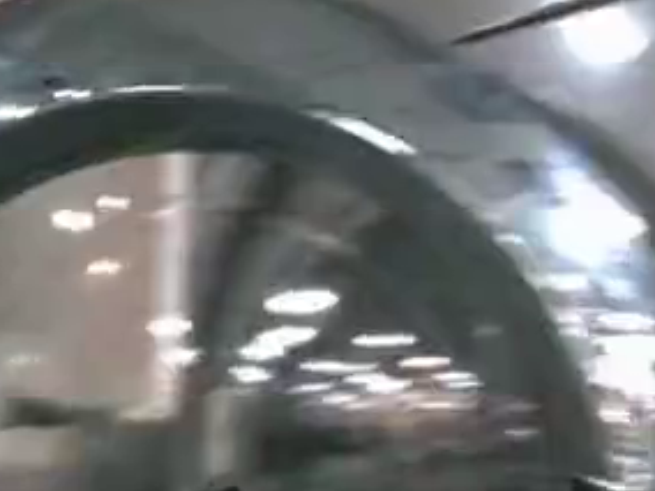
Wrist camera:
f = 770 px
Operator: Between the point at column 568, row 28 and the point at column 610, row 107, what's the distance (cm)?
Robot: Approx. 6.1 centimeters.
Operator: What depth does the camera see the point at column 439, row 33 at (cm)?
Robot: Approx. 55.3 centimeters.
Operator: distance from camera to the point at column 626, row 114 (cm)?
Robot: Approx. 44.6 centimeters.
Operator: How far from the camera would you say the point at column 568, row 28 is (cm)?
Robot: Approx. 47.9 centimeters.
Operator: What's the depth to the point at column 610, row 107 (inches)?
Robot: Approx. 17.8 inches.
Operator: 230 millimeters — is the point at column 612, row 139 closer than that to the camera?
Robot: No.
